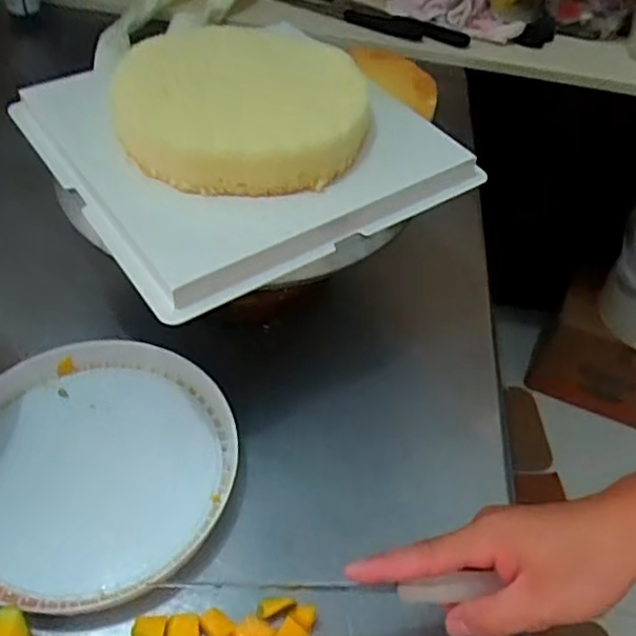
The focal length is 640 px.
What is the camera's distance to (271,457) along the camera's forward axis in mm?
491

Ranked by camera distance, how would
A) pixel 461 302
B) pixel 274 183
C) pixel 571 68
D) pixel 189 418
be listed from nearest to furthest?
pixel 274 183 → pixel 189 418 → pixel 461 302 → pixel 571 68

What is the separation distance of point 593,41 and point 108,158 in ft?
2.800

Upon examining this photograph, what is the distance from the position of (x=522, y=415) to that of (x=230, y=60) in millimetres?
1289

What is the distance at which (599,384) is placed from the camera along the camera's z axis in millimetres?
1460

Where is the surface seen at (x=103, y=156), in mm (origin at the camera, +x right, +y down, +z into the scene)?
(-157, -119, 471)

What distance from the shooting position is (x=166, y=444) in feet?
1.607

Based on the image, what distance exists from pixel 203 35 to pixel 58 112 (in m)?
0.132

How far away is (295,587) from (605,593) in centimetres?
19.4

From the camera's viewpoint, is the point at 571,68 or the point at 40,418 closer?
the point at 40,418

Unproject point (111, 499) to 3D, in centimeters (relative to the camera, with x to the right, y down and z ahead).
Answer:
(-15.1, 13.3, 46.8)

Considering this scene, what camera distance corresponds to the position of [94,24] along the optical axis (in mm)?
805

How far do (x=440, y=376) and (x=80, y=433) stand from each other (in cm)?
31.1

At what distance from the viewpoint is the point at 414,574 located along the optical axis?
0.339m

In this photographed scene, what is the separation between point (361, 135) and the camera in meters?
0.487

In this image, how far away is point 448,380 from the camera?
0.582 m

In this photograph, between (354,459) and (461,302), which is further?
(461,302)

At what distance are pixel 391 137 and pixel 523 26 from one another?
61.4 centimetres

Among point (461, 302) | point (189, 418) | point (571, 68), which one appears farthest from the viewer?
point (571, 68)

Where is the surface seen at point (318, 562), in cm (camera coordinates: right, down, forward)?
(0.0, 17.0, 44.6)

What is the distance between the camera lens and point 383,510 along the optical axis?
481 millimetres

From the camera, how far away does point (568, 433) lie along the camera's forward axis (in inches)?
63.85

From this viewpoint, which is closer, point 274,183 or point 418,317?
point 274,183
